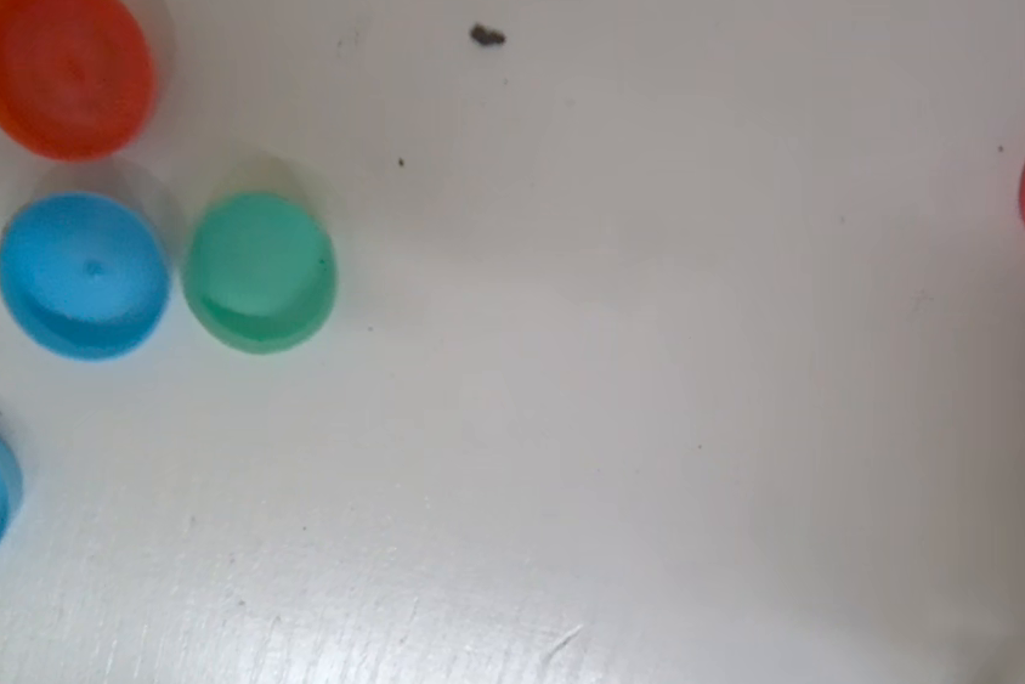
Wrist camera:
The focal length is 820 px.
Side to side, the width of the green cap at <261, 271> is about 2.6 cm.
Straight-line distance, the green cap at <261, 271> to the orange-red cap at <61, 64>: 4.3 cm.
